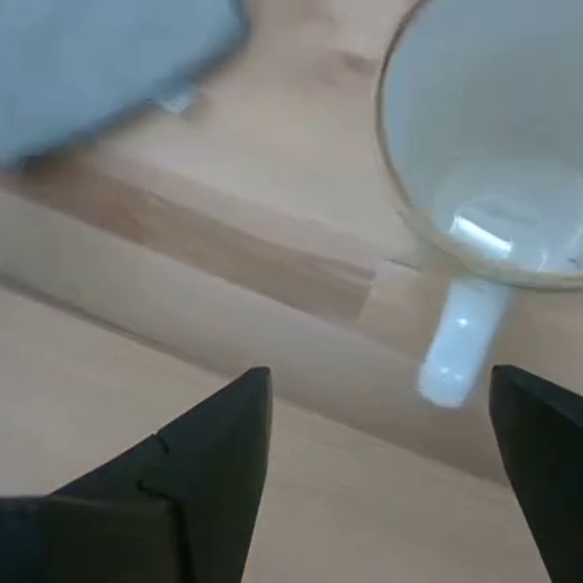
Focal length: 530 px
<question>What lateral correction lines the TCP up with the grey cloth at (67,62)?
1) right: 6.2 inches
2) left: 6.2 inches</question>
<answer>2</answer>
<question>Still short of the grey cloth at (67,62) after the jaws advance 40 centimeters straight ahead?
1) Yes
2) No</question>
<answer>2</answer>
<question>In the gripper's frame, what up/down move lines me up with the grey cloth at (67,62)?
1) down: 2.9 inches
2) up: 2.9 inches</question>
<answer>2</answer>
